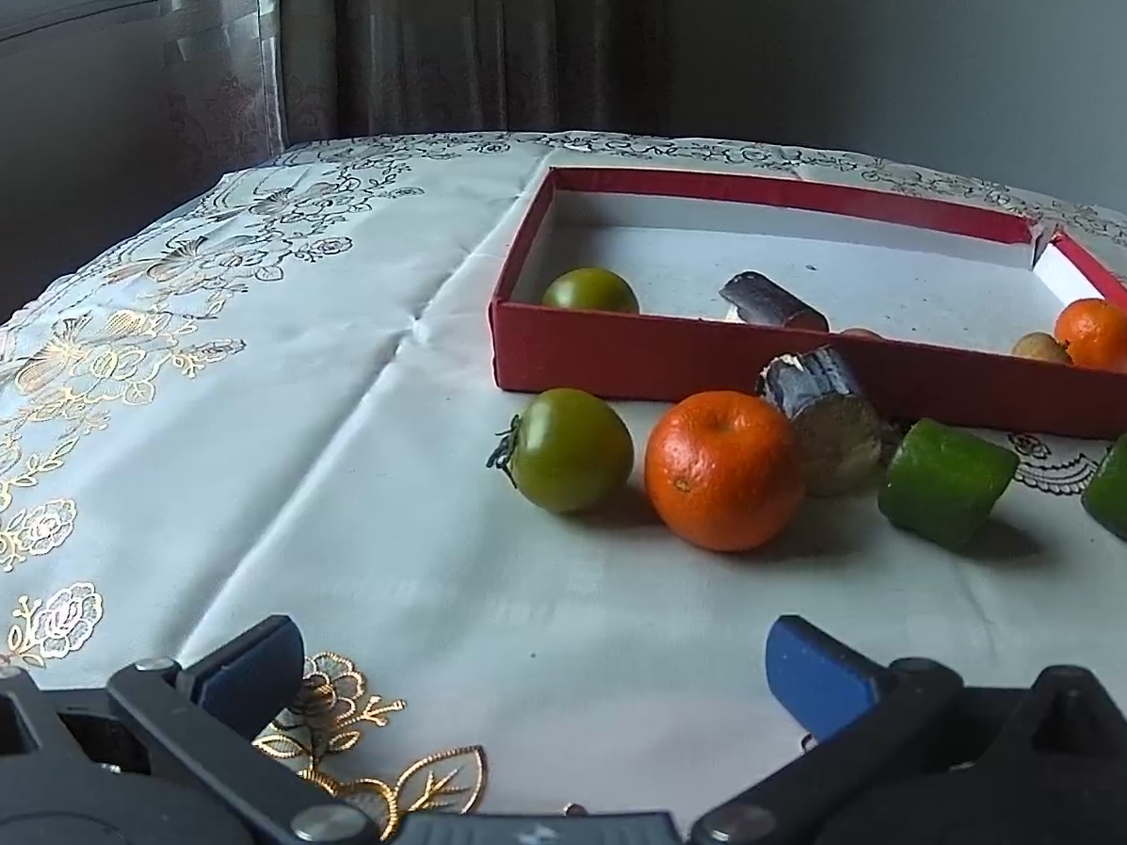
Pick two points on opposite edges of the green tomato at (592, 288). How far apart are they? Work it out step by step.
True span: about 3.1 cm
Endpoints: (549, 286), (632, 291)
Apparent span = sqrt((632 - 549)^2 + (291 - 286)^2) = 83 px
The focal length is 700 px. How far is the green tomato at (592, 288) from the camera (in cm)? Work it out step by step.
Depth = focal length * true span / apparent span = 700 * 3.1 / 83 = 26.1 cm
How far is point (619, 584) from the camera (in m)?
0.178
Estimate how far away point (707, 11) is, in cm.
111.0
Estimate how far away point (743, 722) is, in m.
0.141
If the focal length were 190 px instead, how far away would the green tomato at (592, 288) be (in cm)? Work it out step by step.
Depth = focal length * true span / apparent span = 190 * 3.1 / 83 = 7.1 cm
